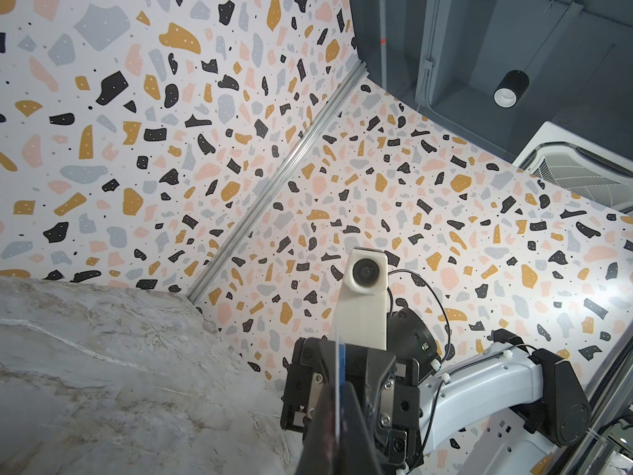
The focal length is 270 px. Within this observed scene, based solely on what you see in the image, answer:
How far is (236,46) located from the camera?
0.613 m

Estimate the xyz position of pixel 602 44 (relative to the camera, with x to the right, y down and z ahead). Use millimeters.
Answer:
(1497, -942, 1334)

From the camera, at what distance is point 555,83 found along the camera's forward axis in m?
1.629

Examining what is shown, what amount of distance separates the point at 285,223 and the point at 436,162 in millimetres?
522

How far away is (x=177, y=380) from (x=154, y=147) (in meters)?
0.435

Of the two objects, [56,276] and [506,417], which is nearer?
[506,417]

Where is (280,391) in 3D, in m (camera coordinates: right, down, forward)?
(-0.100, 0.417, 0.768)

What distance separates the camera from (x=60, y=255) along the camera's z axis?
54.6 cm

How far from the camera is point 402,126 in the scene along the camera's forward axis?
2.953ft

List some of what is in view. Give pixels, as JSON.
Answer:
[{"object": "card", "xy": [338, 370]}]

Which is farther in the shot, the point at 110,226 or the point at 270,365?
the point at 270,365

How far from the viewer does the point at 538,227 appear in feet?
2.369

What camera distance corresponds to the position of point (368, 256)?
0.715ft

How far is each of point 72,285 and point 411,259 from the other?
0.794 meters

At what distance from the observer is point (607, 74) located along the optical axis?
1.386 meters

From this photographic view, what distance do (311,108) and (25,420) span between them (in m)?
0.885

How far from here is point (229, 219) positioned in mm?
858

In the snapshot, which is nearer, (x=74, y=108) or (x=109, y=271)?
(x=74, y=108)
